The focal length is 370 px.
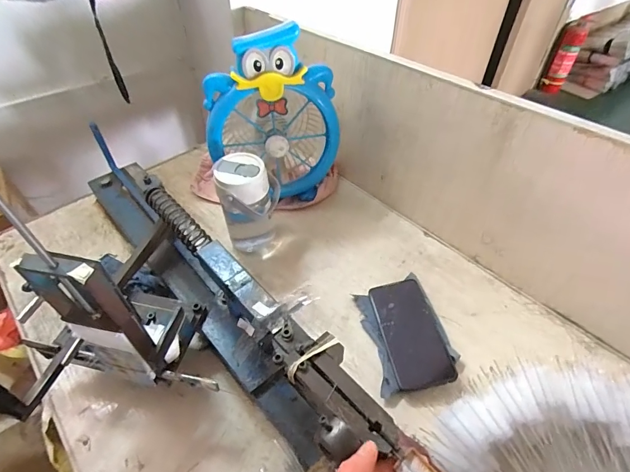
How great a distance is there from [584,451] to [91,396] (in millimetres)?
593

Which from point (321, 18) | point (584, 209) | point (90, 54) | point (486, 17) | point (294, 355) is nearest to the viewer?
point (294, 355)

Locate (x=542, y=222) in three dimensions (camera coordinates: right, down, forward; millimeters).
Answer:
(319, -19, 524)

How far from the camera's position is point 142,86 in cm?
104.2

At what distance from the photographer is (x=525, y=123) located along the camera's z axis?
46.8 centimetres

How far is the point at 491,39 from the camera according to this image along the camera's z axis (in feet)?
6.42

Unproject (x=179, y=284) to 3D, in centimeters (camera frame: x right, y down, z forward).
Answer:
(-20.2, 7.2, 55.5)

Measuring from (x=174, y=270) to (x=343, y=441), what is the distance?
0.38 metres

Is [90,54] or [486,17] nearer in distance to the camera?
[90,54]

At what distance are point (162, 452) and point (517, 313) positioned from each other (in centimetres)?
52.2

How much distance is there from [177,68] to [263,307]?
3.115 ft

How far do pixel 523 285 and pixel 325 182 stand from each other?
0.39m

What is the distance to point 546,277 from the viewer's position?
22.08 inches

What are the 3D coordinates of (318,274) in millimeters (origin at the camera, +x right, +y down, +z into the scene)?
(5, 65, 625)

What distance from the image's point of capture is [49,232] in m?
0.71

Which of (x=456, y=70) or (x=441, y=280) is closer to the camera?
(x=441, y=280)

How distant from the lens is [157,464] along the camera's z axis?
17.09 inches

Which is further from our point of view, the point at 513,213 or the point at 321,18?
the point at 321,18

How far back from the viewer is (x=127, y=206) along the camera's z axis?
27.64 inches

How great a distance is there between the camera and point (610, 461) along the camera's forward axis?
0.40 metres

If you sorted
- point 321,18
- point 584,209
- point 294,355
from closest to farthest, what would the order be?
point 294,355 < point 584,209 < point 321,18

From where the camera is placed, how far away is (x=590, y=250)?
19.51 inches

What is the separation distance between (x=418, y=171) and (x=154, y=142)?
867 mm
